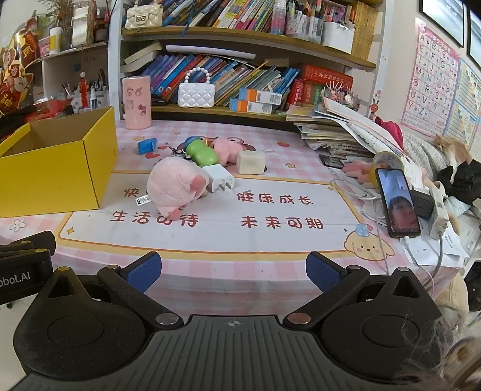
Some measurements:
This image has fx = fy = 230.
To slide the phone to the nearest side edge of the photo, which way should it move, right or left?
right
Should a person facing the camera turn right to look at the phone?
no
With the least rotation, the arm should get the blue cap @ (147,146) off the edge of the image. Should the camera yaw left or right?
right
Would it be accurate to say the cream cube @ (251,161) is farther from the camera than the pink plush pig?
yes
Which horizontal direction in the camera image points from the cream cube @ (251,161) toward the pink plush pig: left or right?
left
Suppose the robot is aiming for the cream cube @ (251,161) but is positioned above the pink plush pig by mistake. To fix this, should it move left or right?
right
